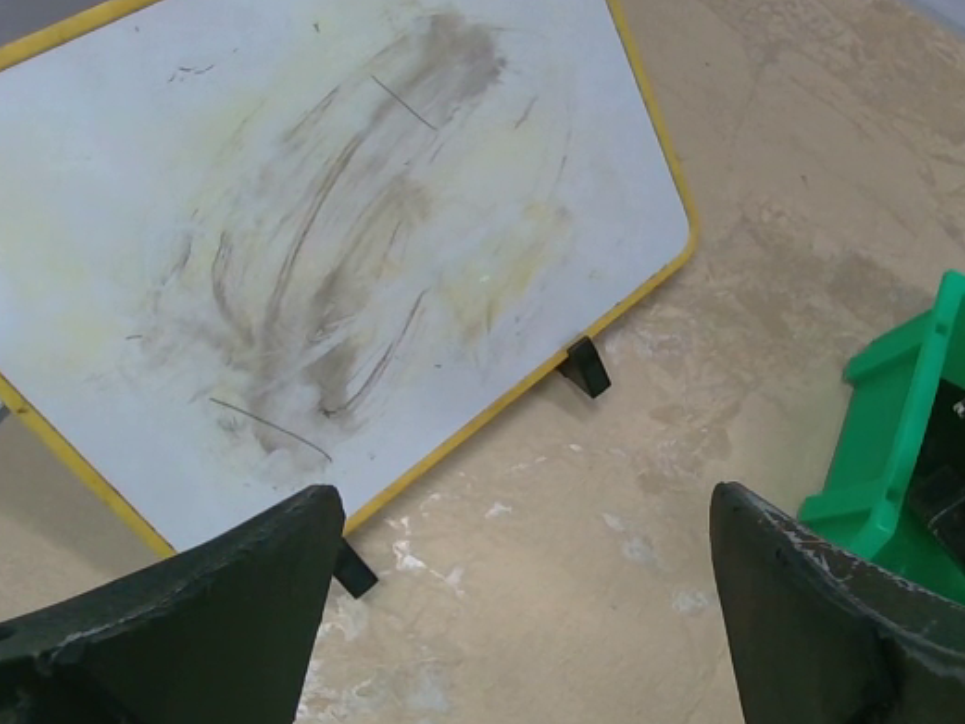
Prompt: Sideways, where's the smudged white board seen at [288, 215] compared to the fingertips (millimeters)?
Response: Probably 97 mm left.

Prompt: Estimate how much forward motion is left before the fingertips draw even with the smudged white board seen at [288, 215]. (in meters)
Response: Looks like 0.152 m.

